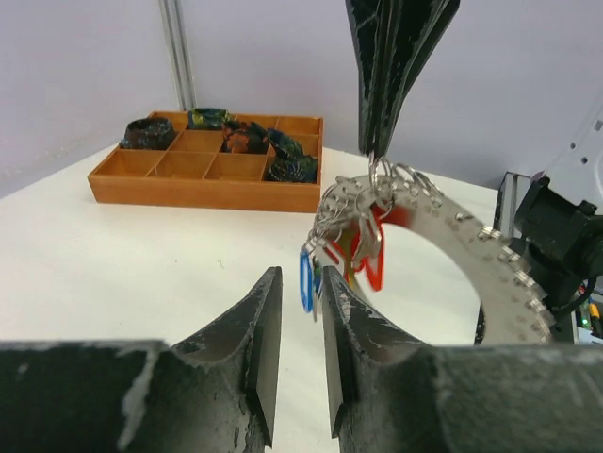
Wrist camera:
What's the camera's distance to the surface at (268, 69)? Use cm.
The camera is 76.5 cm from the surface at (268, 69).
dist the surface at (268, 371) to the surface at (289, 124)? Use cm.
About 68.4 cm apart.
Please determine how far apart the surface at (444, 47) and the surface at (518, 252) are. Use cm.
Roughly 36.1 cm in a straight line.
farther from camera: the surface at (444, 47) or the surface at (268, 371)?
Farther: the surface at (444, 47)
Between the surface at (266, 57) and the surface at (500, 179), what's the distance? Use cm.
52.2 cm or so.
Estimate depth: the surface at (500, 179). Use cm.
Its depth is about 68.7 cm.
